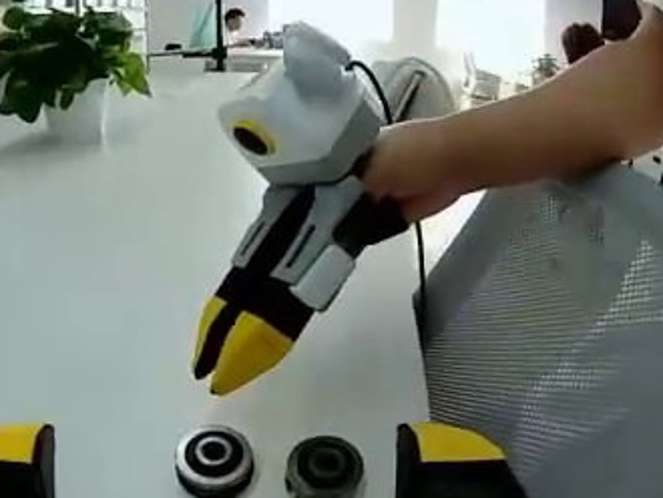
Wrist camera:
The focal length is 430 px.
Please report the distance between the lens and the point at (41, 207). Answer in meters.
0.469 meters.

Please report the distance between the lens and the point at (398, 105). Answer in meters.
0.879 meters.

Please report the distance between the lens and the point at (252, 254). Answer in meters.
0.249 meters.

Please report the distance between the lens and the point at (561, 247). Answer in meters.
0.283 meters.

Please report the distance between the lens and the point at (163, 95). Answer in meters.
1.229 meters.

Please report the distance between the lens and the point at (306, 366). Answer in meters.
0.300 meters.

